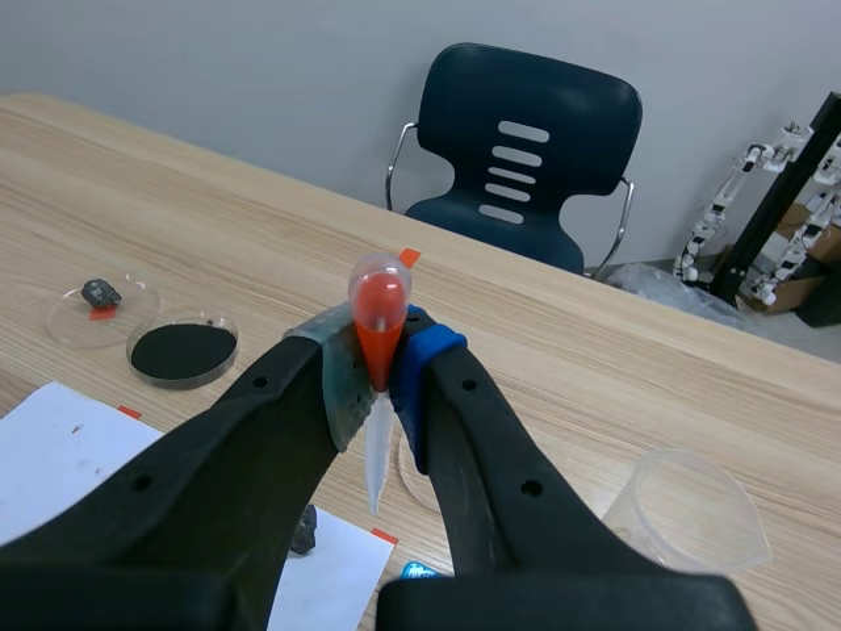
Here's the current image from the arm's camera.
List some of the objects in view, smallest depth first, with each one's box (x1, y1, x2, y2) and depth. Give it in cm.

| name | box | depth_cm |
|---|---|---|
| clear plastic cup | [603, 450, 773, 573] | 31.8 |
| dark rock | [290, 505, 317, 556] | 32.4 |
| white paper sheet | [0, 383, 393, 631] | 36.0 |
| petri dish | [398, 432, 440, 514] | 37.7 |
| black powder | [130, 323, 237, 380] | 43.2 |
| petri dish | [126, 308, 238, 389] | 43.6 |
| petri dish | [46, 275, 159, 350] | 44.5 |
| dark rock | [81, 279, 122, 308] | 45.0 |
| blue chair | [385, 43, 641, 277] | 108.6 |
| clear plastic bag | [606, 263, 761, 335] | 165.1 |
| cardboard box | [740, 258, 830, 314] | 179.3 |

